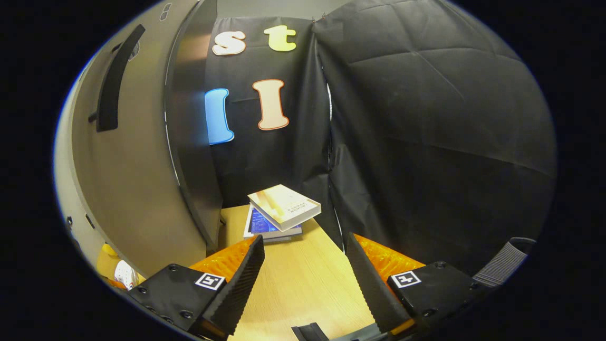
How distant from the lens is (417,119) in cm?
42.0

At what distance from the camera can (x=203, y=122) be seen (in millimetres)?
470

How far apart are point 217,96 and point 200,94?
0.220 m

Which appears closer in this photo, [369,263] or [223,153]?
[369,263]

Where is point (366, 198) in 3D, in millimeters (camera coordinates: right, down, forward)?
(317, 159, 788)

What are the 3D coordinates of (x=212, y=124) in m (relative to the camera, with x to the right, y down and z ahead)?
(-0.404, -0.232, 0.645)

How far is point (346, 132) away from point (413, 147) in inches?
14.96

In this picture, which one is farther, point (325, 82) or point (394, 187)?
point (325, 82)

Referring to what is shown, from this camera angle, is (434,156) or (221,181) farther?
(221,181)

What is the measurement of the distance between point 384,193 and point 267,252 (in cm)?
52.9

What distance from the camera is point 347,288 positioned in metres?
0.329

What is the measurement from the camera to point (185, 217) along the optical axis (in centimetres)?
27.5

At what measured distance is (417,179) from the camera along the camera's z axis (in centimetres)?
48.1

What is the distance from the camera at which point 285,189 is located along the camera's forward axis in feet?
2.306

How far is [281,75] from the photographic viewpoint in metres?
0.756

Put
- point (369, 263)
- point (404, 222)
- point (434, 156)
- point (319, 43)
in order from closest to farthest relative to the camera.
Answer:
point (369, 263) → point (434, 156) → point (404, 222) → point (319, 43)

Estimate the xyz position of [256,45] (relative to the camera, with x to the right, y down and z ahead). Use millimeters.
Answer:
(-261, -773, 645)

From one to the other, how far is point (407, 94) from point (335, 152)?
0.539m

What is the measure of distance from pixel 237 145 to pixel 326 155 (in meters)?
0.482

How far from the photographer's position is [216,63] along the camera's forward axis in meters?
0.580

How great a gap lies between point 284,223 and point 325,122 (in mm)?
635

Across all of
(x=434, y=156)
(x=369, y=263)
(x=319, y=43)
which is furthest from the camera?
(x=319, y=43)

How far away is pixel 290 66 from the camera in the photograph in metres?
0.758
